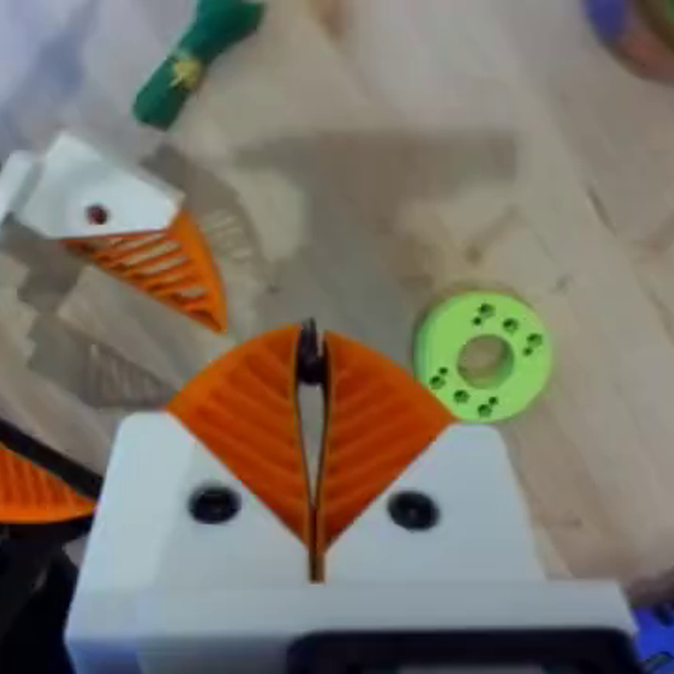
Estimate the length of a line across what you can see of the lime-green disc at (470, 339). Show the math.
True span ≈ 9.3 cm
Edges: (436, 306), (532, 401)
Span in the image = √((532 - 436)² + (401 - 306)²) = 135 px
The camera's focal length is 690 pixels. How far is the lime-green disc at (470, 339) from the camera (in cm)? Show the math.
Depth = focal length · true span / span in the image = 690 · 9.3 / 135 = 47.5 cm
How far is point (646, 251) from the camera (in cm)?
45.1
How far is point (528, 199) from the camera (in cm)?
44.3
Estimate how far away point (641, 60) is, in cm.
40.4
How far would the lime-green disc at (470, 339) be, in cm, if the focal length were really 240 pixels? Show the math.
Depth = focal length · true span / span in the image = 240 · 9.3 / 135 = 16.5 cm
